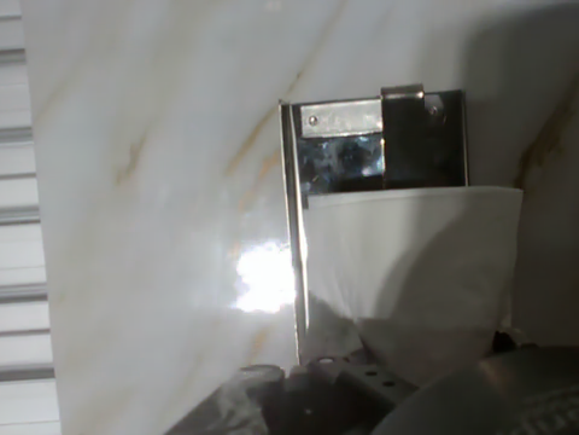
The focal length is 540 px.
Question: what's the real distance the surface at (175, 334) to the surface at (401, 52)
In inches, please. Return JSON.
Answer: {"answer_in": 8.0}

Question: Tell me the distance between the camera and the surface at (401, 52). In inches, please. Return JSON.
Answer: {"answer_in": 11.9}

Question: Under 30 in from the camera, the surface at (163, 24)? Return JSON.
Answer: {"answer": true}

Question: Are the camera and the surface at (183, 215) less than 20 in apart? Return JSON.
Answer: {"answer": true}

Question: depth of the surface at (176, 168)
In inches, please. Return JSON.
Answer: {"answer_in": 12.4}

Question: depth of the surface at (532, 328)
In inches, please. Return JSON.
Answer: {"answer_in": 11.8}

